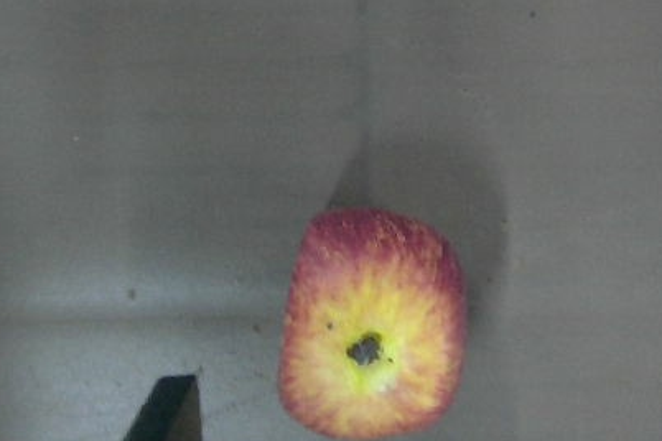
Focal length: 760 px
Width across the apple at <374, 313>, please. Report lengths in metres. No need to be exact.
0.05 metres

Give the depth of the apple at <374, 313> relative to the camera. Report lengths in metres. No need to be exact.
0.21 metres

